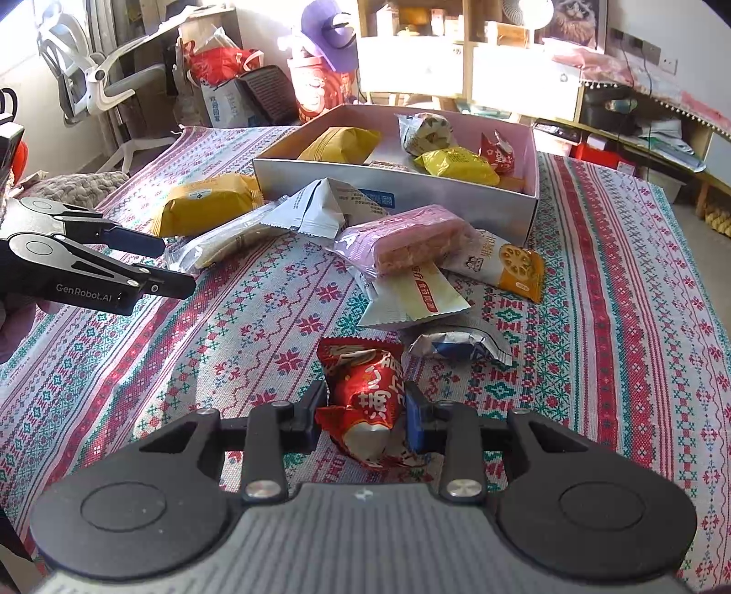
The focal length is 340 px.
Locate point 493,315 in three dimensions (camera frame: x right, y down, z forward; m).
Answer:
(0.082, 0.003, 0.202)

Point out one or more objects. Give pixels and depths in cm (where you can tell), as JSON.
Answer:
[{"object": "pink packet", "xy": [406, 242], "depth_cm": 19.2}, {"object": "office chair", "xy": [91, 82]}, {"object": "orange-cornered packet", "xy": [512, 265], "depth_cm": 21.5}, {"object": "red snack packet", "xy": [366, 393], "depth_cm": 12.2}]

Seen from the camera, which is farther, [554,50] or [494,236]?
[554,50]

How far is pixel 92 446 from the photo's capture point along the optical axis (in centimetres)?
15.6

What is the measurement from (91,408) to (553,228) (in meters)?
0.396

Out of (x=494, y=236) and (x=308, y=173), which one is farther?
(x=308, y=173)

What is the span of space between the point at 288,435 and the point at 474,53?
1.207 m

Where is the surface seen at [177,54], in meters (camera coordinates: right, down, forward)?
(-0.910, -1.261, 1.124)

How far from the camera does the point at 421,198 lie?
250 millimetres

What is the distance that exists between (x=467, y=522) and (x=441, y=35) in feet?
4.544

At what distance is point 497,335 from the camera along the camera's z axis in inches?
7.21

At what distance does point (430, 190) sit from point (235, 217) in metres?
0.173

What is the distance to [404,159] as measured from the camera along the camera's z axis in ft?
1.173

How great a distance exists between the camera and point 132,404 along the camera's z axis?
0.179 meters

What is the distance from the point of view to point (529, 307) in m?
0.201

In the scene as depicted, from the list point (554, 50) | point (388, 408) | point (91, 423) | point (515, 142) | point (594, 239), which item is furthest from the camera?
point (554, 50)

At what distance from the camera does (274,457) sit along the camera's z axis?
0.067m

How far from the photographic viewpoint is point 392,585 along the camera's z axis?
3.5cm
